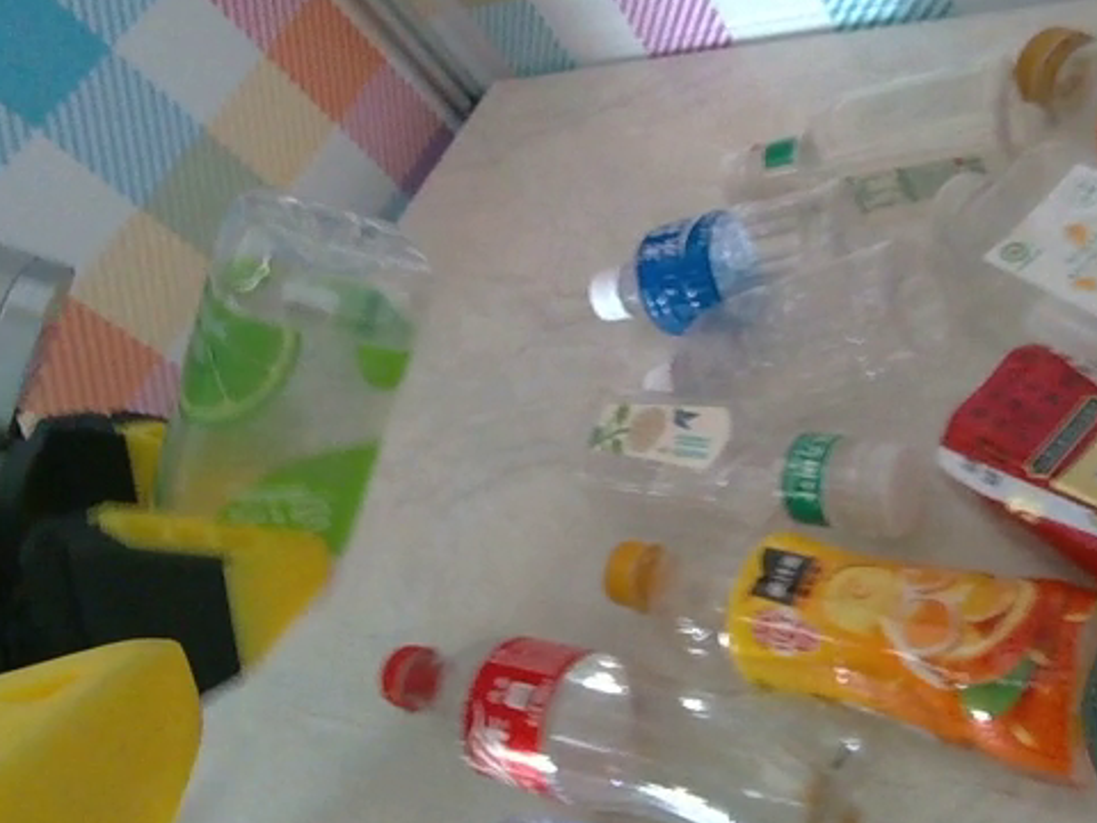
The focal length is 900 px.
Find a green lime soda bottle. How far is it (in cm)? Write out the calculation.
Location: (284, 387)
Endpoints: (261, 481), (338, 211)
Apparent span = sqrt((338 - 261)**2 + (481 - 211)**2) = 281 px
True span ~ 8.0 cm
Distance = focal length * true span / apparent span = 900 * 8.0 / 281 = 25.6 cm
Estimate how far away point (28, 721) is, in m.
0.071
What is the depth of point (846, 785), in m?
0.334
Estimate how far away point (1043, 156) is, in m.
0.396
